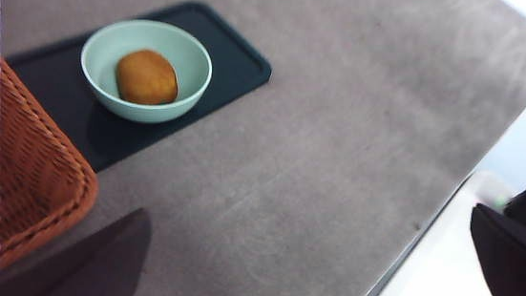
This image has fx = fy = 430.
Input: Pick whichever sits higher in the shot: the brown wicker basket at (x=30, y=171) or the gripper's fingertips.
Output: the brown wicker basket at (x=30, y=171)
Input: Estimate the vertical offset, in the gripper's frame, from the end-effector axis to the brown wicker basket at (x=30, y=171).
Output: down by 102 mm
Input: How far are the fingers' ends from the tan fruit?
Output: about 363 mm
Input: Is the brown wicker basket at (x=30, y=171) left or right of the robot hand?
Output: left
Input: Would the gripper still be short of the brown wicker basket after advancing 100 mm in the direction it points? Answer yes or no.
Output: yes
